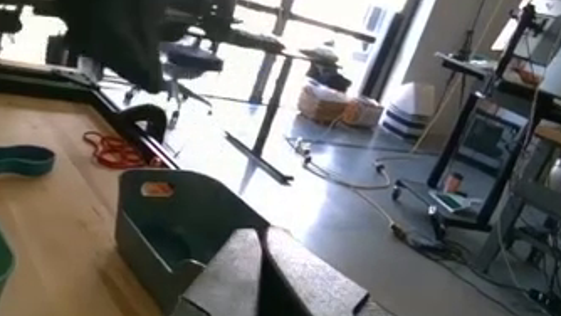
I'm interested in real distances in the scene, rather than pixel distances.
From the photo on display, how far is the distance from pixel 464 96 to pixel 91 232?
17.291 feet

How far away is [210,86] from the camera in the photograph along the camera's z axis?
4411 millimetres

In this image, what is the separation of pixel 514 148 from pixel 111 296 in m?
3.252

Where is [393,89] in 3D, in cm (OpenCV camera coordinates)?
(108.6, -66.7, 552.6)

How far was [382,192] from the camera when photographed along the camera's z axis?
3.861m

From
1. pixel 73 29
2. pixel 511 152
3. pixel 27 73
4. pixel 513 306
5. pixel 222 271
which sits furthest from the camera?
pixel 511 152

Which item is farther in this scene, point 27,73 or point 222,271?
point 27,73

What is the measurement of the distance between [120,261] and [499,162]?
485.4 cm

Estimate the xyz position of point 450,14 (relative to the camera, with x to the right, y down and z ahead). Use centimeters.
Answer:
(157.9, -135.4, 536.6)

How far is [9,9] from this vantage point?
33.5 centimetres

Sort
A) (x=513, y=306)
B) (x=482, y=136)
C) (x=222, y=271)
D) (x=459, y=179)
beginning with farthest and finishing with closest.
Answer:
(x=482, y=136) > (x=459, y=179) > (x=513, y=306) > (x=222, y=271)

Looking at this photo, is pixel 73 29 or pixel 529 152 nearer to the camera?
pixel 73 29

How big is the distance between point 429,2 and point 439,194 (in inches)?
93.77

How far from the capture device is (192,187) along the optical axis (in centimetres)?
48.7

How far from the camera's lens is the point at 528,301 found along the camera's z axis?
2.963m

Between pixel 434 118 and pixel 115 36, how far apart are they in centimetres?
527.7

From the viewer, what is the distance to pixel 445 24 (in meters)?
5.393

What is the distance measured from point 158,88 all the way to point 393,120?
17.228 feet

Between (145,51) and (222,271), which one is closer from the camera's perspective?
(222,271)

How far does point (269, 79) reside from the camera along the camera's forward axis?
15.136 ft

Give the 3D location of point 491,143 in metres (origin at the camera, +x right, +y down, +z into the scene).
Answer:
(1.791, -0.123, 4.951)

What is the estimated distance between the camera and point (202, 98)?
4.123 m

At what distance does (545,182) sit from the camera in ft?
10.192
